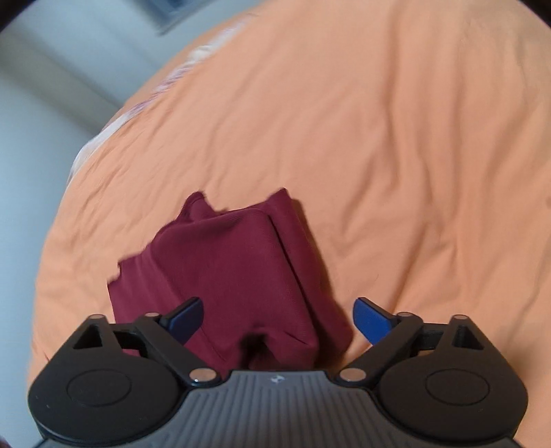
Question: The spot at pixel 100,123 or the spot at pixel 79,281: which one is nearer the camera?
Answer: the spot at pixel 79,281

Question: The spot at pixel 261,209 is how far from the camera?
Answer: roughly 22.3 cm

Question: Work out how far the spot at pixel 387,281 is from the camera's viewpoint.
Answer: roughly 18.8 cm

Question: Which is further into the scene, the spot at pixel 298,155 or the spot at pixel 472,242?
Answer: the spot at pixel 298,155

